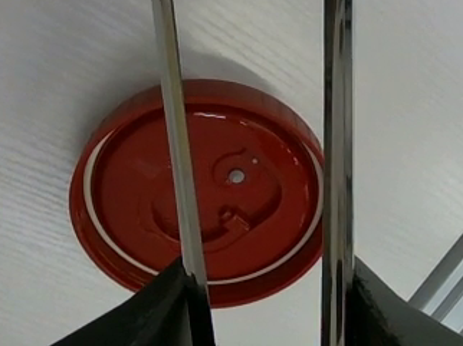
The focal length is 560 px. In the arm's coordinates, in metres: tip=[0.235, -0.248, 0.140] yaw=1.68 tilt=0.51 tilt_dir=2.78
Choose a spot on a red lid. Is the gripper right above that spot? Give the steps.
Red lid: pixel (258, 157)
Spot straight below the gripper: (211, 148)
Gap right in the image ≈ 0.020 m
Gap up in the image ≈ -0.005 m
Image right, in the arm's axes = (cos(yaw), sin(yaw)) = (cos(1.68), sin(1.68)) = (-0.109, 0.994)
Image up, in the arm's axes = (-sin(yaw), cos(yaw)) = (-0.994, -0.109)
Move = gap right × image right + gap up × image up = 0.020 × (-0.109, 0.994) + (-0.005) × (-0.994, -0.109) = (0.003, 0.020) m
Goal = tip + move = (0.235, -0.248) + (0.003, 0.020) = (0.238, -0.228) m
Length of the move = √(0.003² + 0.020²) = 0.02022 m
Lined up (within 0.02 m)? 0.02022 ≥ 0.02, so no
